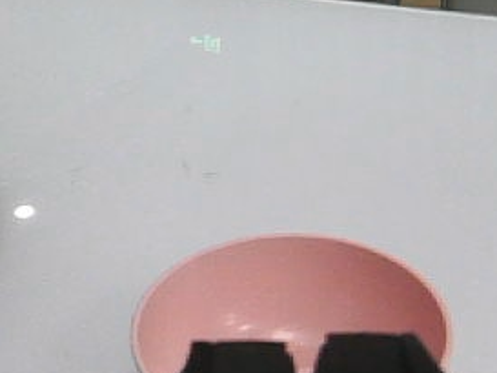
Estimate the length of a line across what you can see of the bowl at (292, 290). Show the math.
Physical size ≈ 13.5 cm
Edge pixels: (133, 321), (444, 313)
Apparent size = √((444 − 133)² + (321 − 313)²) = 311 px
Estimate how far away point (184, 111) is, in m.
0.70
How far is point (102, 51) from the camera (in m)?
0.81
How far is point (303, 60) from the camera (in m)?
0.80
